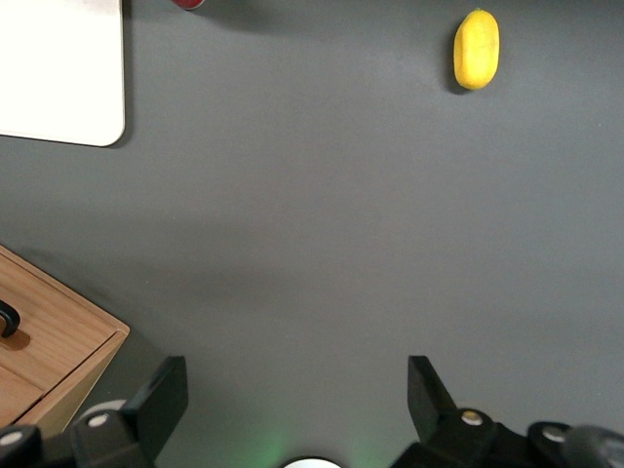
the spot at (x=35, y=212) distance from viewpoint:
21 in.
the spot at (x=239, y=86) distance from viewpoint:
19 in.
the spot at (x=357, y=91) distance from viewpoint:
19 in.
the spot at (x=595, y=309) distance from viewpoint:
22 in.
the spot at (x=278, y=183) distance from viewpoint:
20 in.
the spot at (x=475, y=31) distance from viewpoint:
17 in.
spatial distance the spot at (x=595, y=309) to the spot at (x=35, y=212):
33 in.
